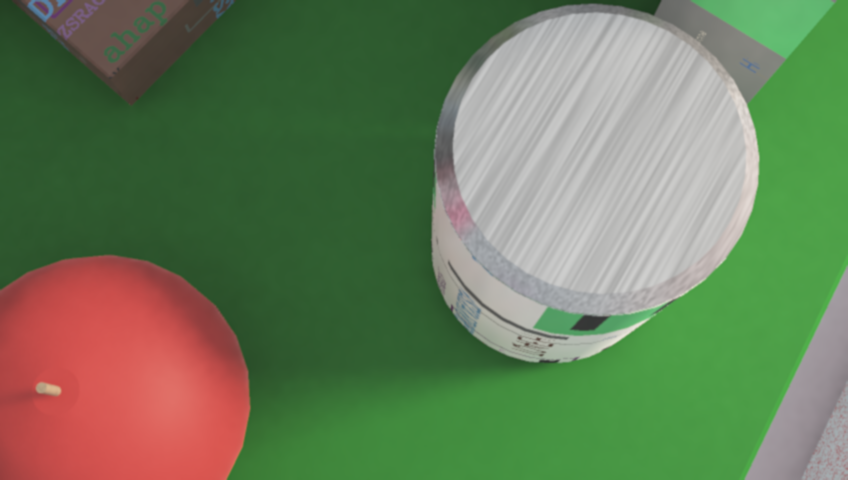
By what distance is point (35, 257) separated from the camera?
13.70 inches

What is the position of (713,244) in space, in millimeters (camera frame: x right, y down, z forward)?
(64, 1, 236)

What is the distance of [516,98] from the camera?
0.24 metres

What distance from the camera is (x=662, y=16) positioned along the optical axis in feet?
1.00

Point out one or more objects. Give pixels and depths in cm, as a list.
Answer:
- can (585, 179): 24.0 cm

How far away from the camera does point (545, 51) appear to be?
246 mm

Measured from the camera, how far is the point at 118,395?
0.870 ft

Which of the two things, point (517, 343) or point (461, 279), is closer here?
point (461, 279)

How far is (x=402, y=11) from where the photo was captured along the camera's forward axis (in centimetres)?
36.7

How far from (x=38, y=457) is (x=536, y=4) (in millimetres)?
216

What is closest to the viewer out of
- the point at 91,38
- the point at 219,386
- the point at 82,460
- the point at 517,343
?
the point at 82,460

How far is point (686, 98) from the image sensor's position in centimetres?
24.4

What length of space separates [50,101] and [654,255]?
22.1cm

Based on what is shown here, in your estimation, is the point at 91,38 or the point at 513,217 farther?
the point at 91,38

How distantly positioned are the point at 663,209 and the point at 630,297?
21 millimetres

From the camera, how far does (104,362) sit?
10.50 inches

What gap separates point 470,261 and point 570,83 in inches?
1.84

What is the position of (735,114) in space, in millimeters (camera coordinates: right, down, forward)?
(71, -28, 243)
